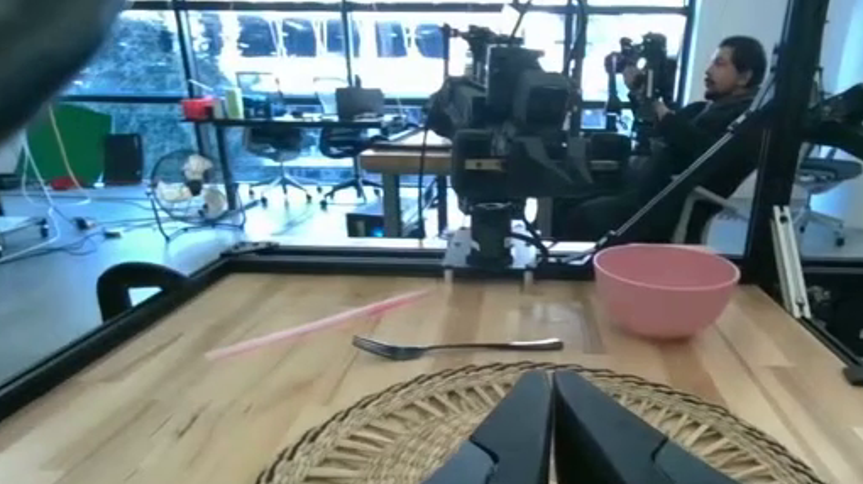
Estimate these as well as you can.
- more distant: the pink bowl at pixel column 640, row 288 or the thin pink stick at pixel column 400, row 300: the thin pink stick
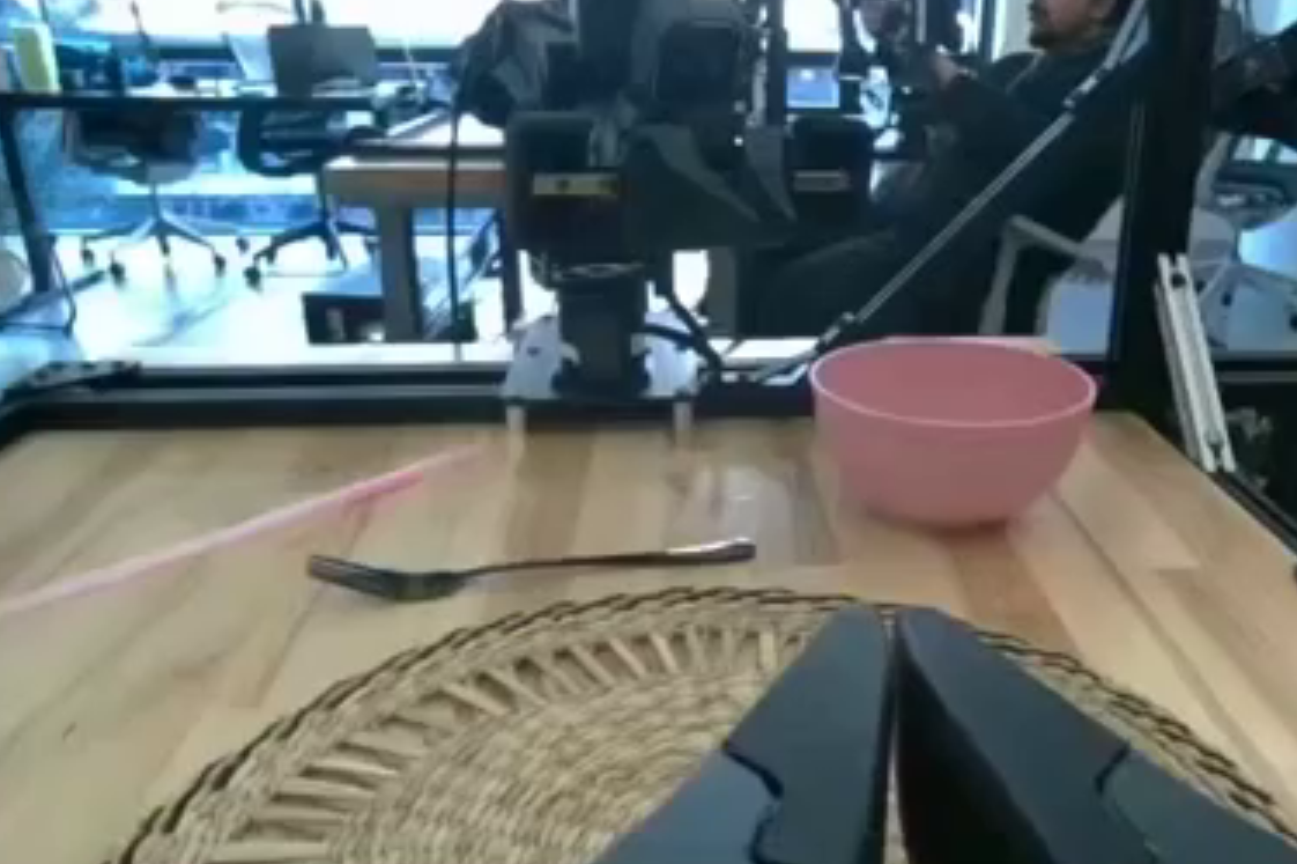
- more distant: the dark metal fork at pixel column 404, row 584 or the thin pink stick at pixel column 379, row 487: the thin pink stick
